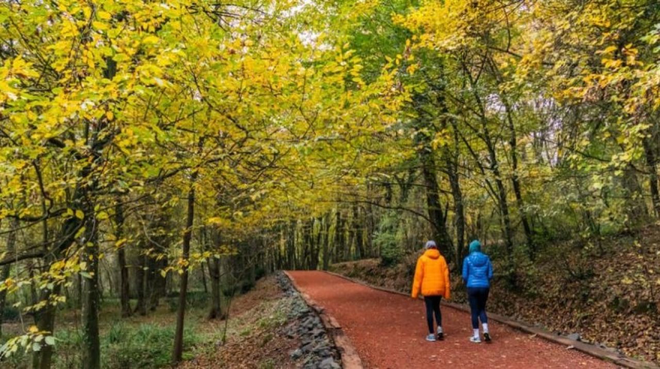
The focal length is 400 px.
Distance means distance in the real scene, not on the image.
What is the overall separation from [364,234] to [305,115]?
2656cm

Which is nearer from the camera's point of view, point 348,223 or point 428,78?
point 428,78

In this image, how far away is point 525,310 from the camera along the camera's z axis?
30.1ft

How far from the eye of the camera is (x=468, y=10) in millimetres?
7277

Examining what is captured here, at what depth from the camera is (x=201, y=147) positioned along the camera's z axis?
533 cm

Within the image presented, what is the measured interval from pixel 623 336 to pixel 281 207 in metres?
6.74

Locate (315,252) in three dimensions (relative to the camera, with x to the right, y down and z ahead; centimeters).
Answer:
(-144, 670, 3934)

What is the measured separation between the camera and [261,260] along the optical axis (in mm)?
33031

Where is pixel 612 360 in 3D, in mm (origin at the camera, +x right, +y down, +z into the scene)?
(4108, 2557, 5824)

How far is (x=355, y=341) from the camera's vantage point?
7.74 m

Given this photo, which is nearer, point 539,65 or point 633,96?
point 633,96

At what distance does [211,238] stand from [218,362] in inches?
199

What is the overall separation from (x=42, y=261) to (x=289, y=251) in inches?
1349

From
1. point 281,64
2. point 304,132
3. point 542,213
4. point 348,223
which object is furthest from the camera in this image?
point 348,223

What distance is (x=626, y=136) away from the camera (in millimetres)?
5625

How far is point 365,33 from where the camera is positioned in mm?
10945

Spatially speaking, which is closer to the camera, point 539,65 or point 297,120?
point 297,120

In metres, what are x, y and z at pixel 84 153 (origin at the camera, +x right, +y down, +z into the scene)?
(-2.62, -0.33, 4.29)

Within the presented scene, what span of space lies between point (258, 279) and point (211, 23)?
91.1ft

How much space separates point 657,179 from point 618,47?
2.44 metres

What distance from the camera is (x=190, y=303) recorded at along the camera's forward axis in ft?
80.8

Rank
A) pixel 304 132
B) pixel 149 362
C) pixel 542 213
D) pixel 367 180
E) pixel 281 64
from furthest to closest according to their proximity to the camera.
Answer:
pixel 149 362 → pixel 542 213 → pixel 367 180 → pixel 304 132 → pixel 281 64

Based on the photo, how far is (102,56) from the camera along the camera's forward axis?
5.33m
